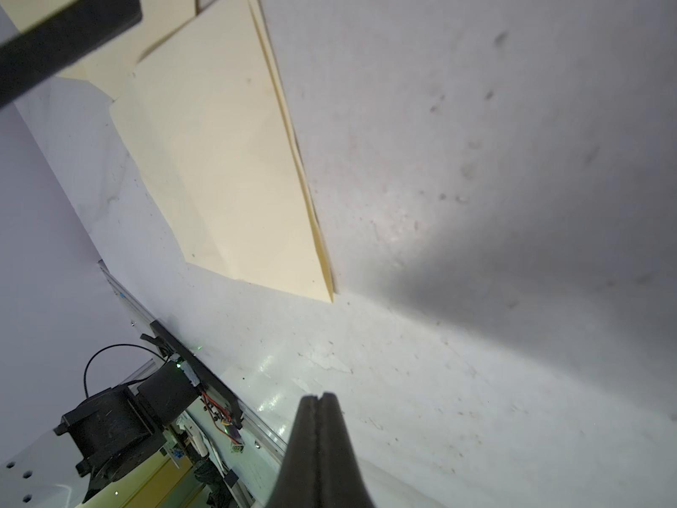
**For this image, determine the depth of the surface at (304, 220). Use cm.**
~11 centimetres

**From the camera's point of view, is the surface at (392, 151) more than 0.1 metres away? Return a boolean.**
False

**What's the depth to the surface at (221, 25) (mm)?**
~88 millimetres

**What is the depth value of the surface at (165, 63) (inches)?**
~4 inches

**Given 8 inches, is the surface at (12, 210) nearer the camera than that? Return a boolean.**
False

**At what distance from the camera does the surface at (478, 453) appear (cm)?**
~12 centimetres

